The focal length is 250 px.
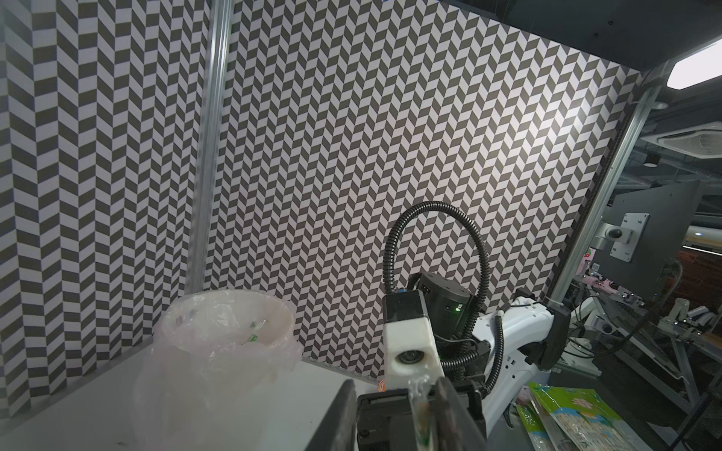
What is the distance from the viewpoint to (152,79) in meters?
0.482

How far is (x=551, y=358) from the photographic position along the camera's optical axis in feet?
1.437

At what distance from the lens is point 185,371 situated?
33.8 cm

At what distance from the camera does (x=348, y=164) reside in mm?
653

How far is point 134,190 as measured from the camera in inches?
19.94

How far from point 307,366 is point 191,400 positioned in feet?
1.275

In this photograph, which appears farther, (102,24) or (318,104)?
(318,104)

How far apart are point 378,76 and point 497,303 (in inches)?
24.86

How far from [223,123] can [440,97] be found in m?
0.554

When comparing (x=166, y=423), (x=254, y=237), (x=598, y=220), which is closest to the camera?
(x=166, y=423)

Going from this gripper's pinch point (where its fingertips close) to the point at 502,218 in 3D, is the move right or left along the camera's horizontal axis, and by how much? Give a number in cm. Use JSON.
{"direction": "right", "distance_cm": 30.8}

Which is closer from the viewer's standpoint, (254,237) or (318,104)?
(318,104)

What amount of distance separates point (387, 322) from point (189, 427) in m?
0.367

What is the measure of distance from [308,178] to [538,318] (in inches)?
22.95

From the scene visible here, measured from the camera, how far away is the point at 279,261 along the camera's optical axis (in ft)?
2.388

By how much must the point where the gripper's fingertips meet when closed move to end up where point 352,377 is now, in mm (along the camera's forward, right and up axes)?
(619, -88, -307)

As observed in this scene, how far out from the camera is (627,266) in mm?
593

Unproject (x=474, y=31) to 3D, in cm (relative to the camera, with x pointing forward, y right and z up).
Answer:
(56.9, 20.6, 44.6)

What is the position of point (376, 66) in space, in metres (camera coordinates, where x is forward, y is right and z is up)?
(0.598, -0.014, 0.391)

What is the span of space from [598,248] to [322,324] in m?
0.759

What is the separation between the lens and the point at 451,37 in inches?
22.62

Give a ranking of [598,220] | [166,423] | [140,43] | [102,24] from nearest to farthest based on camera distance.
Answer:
[166,423] < [102,24] < [140,43] < [598,220]

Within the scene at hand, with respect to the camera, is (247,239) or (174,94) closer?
(174,94)

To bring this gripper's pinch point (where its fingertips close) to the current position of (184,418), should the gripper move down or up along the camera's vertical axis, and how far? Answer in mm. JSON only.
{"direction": "down", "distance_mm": 171}

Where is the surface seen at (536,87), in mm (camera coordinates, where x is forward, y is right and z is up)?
(585, 355, 339)

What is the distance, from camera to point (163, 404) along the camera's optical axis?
13.46 inches

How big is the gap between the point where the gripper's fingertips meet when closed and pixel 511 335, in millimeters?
344
